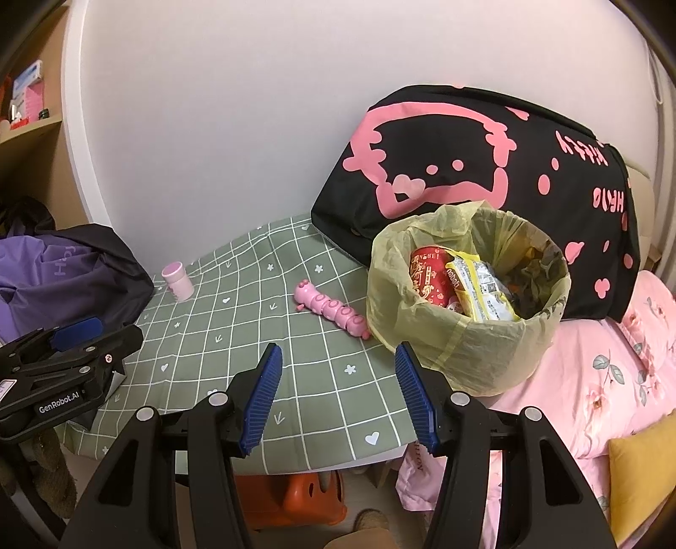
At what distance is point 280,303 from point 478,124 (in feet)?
1.547

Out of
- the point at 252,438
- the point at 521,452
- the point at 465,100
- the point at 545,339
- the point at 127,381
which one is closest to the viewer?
the point at 521,452

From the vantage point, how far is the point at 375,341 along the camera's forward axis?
0.346 metres

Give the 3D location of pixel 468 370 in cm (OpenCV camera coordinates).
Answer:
(12.8, 8.6, 22.4)

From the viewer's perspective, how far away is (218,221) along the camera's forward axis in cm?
49.8

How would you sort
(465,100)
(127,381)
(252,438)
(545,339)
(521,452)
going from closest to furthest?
(521,452)
(252,438)
(545,339)
(127,381)
(465,100)

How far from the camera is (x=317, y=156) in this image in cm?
45.6

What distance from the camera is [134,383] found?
0.301 meters

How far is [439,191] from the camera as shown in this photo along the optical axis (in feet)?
1.255

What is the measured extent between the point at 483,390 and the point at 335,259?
0.304m

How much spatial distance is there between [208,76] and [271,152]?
8.25 inches

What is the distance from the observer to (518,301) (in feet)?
0.923

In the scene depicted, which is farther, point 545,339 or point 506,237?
point 506,237

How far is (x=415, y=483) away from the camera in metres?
0.355

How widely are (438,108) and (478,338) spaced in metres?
0.396

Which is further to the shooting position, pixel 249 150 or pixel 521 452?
pixel 249 150

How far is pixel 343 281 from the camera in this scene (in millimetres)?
429

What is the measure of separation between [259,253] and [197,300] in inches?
6.14

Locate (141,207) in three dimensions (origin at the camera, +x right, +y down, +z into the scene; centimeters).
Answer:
(-43.2, -16.8, 43.7)

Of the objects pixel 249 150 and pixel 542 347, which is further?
pixel 249 150

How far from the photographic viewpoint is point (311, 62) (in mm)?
341

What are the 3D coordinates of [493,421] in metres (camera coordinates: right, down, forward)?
(0.051, 0.045, 0.066)

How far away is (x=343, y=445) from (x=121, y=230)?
2.078 ft
